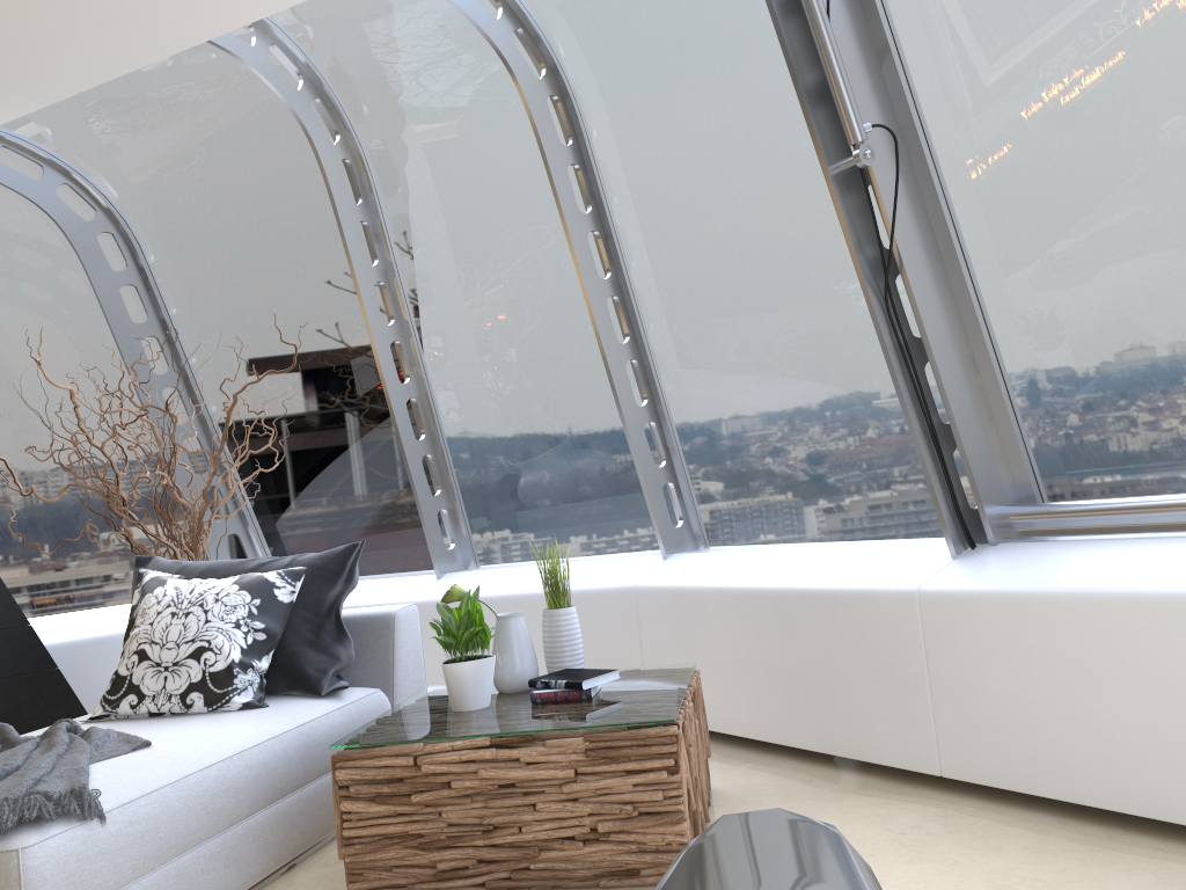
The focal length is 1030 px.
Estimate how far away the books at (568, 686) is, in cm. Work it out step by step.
Opposite edges: (528, 683), (618, 677)
Real span ≈ 27.9 cm
Span in the image = √((618 − 528)² + (683 − 677)²) = 90 px
Distance = focal length × real span / span in the image = 1030 × 27.9 / 90 = 319.3 cm
